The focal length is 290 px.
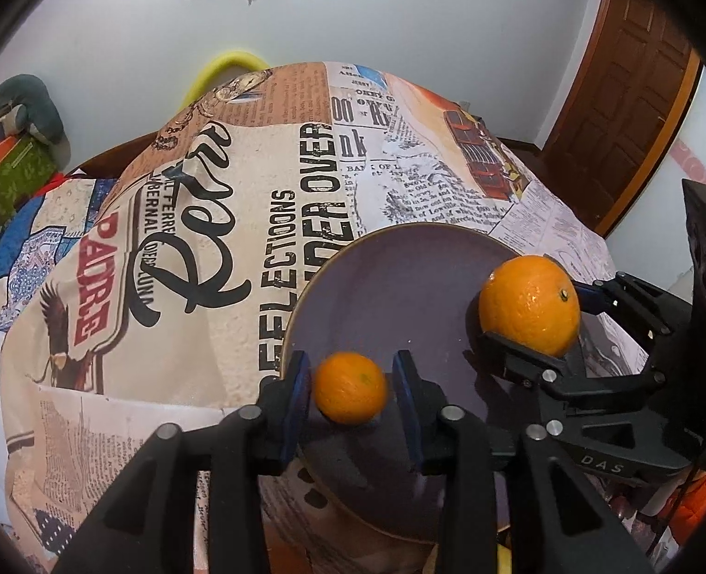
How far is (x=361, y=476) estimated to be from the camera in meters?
0.111

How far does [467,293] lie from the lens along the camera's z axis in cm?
17.6

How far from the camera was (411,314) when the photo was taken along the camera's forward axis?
167mm

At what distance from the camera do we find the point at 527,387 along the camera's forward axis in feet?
0.356

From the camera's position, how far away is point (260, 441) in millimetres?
67

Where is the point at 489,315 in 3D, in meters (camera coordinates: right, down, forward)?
(0.072, 0.015, 0.138)

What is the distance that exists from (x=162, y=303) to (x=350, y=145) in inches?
10.71

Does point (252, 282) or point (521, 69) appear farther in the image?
point (521, 69)

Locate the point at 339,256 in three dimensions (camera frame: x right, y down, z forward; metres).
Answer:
(-0.008, -0.018, 0.165)

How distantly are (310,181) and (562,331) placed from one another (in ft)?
0.849

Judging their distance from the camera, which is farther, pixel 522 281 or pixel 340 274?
pixel 340 274

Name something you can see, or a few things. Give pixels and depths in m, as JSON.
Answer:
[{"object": "small orange", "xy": [351, 388], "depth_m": 0.113}, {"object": "newspaper-print tablecloth", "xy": [242, 230], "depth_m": 0.225}]

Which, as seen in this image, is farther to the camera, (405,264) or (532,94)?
(532,94)

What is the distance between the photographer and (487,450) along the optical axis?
5.6 cm

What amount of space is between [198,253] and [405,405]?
0.615 feet

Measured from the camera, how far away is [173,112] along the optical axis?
34.82 inches

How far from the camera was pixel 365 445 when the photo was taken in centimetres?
12.3

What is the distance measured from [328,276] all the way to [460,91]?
1691 mm
